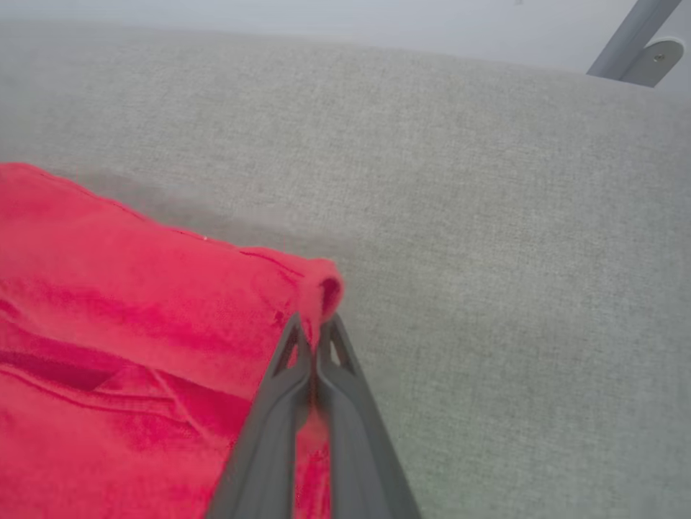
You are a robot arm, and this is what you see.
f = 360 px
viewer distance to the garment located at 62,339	6 inches
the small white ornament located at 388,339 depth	not visible
